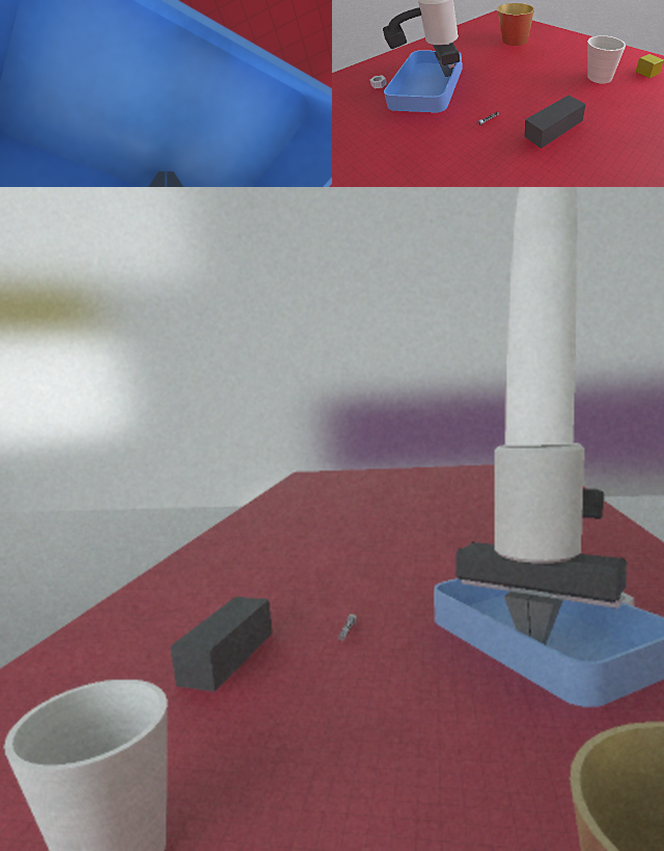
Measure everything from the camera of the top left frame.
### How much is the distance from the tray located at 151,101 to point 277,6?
About 85 millimetres.

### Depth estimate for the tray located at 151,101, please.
Looks like 97 millimetres.

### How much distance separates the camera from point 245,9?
Approximately 87 millimetres.

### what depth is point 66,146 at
Roughly 104 millimetres from the viewpoint.

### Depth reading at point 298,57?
About 95 millimetres.

